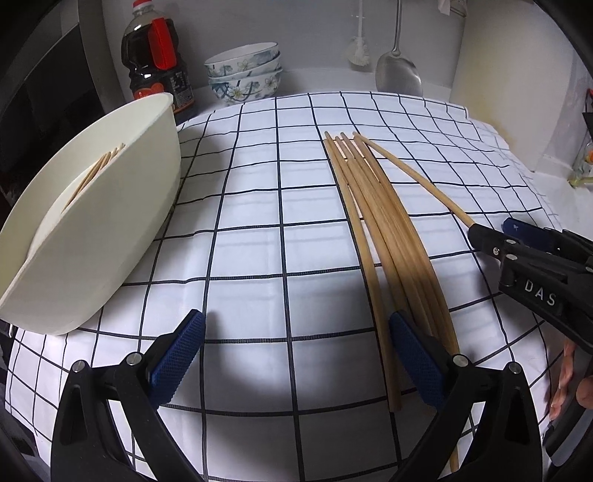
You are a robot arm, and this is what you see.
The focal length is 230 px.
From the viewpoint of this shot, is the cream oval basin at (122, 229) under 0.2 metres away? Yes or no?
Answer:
yes
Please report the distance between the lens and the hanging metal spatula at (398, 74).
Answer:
roughly 0.264 metres
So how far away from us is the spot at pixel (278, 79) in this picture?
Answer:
roughly 0.276 metres
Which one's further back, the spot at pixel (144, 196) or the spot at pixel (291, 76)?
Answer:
the spot at pixel (291, 76)
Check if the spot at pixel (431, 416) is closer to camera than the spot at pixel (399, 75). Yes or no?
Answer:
yes
